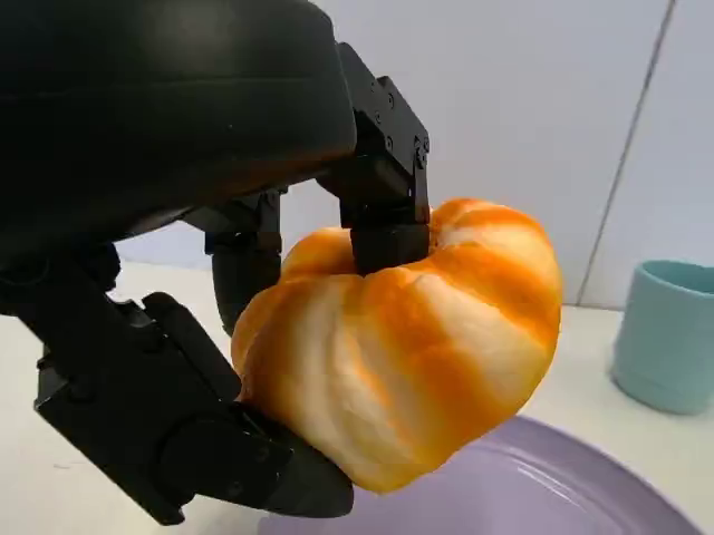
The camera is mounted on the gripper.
- How far does the camera sit from the plate at (x=579, y=490)?
- It's 23.6 centimeters away.
- Could you work out the distance between the surface at (x=645, y=433) and the plate at (x=579, y=490)?
- I'd say 11.8 centimeters.
- i need the depth for the surface at (x=645, y=433)
- That's 31.5 centimeters.
- distance from camera to the surface at (x=215, y=318)?
- Around 41.4 centimeters.
